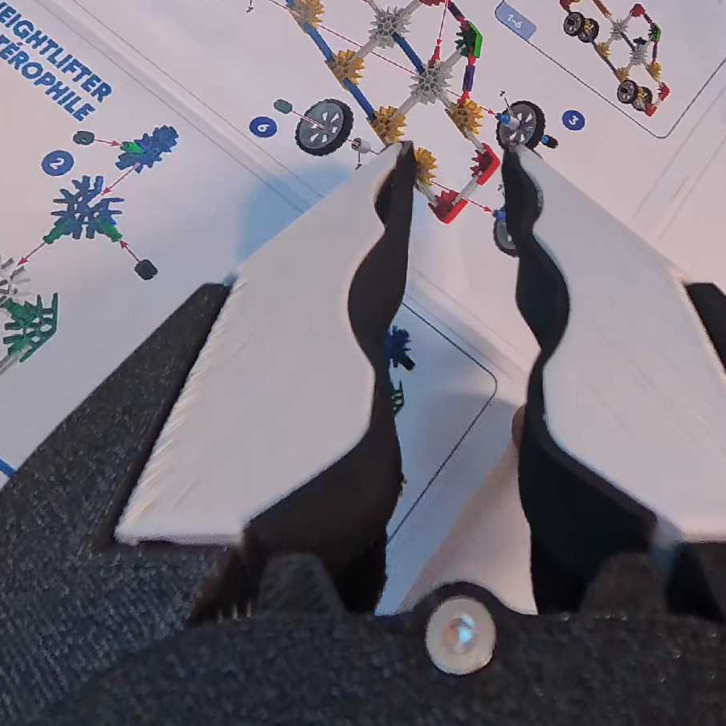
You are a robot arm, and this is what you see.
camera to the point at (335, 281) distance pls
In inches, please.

Approx. 3.8 in

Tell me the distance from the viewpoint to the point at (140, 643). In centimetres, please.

Approx. 6.5 cm

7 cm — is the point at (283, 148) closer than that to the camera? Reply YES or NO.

NO

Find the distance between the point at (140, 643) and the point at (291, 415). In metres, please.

Approx. 0.025 m

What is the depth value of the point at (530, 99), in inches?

Approx. 6.7 in

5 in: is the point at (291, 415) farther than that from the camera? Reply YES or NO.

NO

